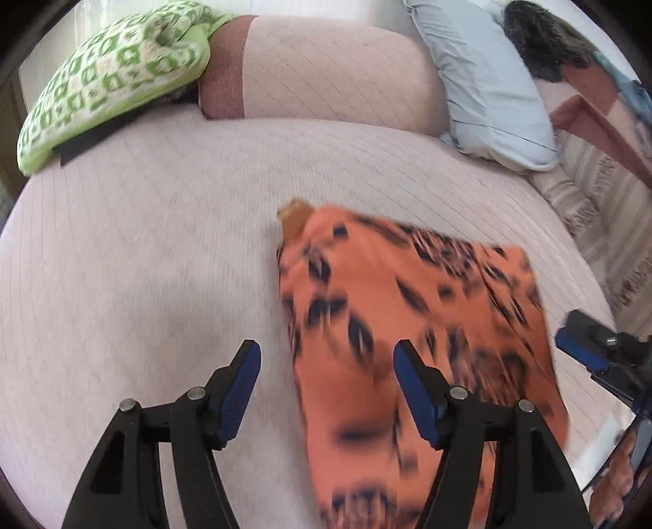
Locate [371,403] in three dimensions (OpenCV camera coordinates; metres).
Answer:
(0.027, 0.072, 0.131)

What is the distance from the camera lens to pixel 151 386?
160 millimetres

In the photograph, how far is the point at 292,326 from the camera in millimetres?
165

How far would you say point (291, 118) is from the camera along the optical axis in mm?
419

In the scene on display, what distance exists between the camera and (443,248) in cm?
20.4

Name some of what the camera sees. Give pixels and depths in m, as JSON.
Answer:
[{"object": "pale quilted bed", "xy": [143, 244], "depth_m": 0.224}]

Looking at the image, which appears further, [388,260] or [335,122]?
[335,122]

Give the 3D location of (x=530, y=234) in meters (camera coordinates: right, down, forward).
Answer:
(0.378, -0.083, 0.340)

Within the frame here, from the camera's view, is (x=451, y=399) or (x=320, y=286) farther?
(x=320, y=286)

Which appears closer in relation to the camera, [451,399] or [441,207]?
[451,399]

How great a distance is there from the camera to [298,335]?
0.521ft

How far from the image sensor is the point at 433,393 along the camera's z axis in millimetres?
74

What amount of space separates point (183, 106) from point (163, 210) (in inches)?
13.64

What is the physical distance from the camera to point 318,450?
0.122 meters

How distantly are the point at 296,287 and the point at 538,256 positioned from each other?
0.415m

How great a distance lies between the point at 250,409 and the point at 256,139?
1.239ft

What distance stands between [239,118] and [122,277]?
0.383 m

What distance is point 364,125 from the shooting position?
1.424 feet
